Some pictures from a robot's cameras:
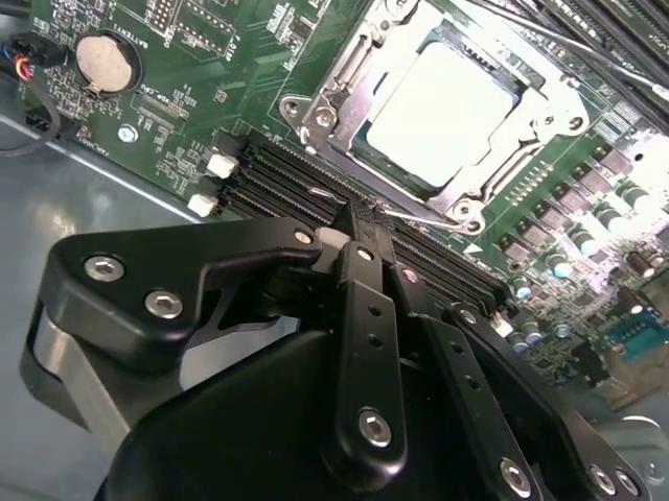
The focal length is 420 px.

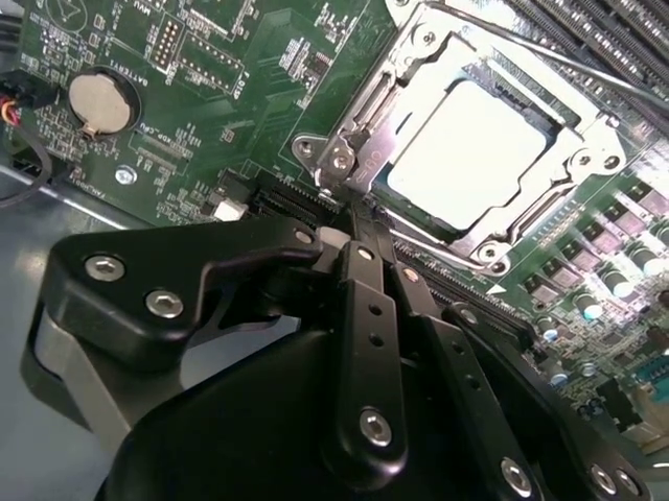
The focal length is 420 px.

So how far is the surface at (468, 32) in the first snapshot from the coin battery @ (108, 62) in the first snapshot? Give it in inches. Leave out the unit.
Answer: 5.1
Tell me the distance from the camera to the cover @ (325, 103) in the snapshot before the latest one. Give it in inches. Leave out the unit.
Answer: 6.1
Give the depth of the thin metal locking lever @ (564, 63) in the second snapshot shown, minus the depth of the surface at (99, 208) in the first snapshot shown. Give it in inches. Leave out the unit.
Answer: -1.3
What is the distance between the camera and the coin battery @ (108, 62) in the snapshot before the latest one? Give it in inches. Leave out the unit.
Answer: 5.9
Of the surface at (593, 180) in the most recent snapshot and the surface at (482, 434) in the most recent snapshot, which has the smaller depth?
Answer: surface at (482, 434) in the most recent snapshot
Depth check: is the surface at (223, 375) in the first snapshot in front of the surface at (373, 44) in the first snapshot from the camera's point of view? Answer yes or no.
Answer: Yes
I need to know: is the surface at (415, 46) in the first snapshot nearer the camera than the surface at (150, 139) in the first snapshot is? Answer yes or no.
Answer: Yes
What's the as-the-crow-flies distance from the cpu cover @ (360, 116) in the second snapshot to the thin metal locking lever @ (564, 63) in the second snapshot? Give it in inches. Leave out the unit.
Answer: 2.6
